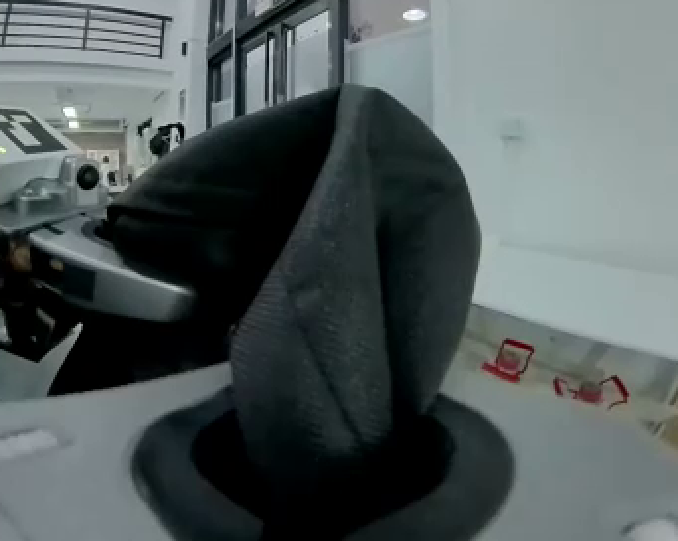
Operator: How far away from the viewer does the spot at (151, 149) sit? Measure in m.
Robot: 3.260
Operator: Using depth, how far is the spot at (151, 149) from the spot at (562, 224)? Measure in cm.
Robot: 425.7
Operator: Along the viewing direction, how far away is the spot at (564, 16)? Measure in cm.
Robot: 76.1
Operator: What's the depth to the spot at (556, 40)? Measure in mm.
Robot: 823
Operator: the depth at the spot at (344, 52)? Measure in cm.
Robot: 184.7
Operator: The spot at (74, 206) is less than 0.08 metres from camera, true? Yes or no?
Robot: No
